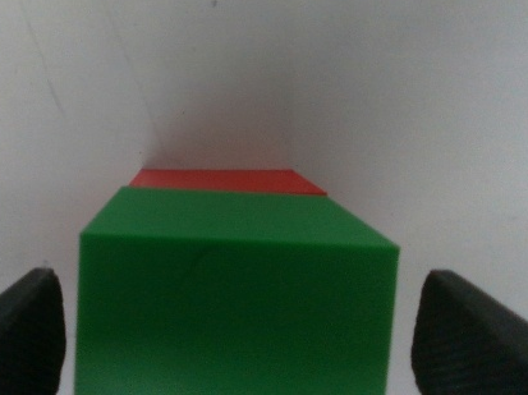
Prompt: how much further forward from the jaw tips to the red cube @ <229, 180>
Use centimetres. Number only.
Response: 5.4

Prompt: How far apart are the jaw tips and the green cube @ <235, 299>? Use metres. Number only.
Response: 0.021

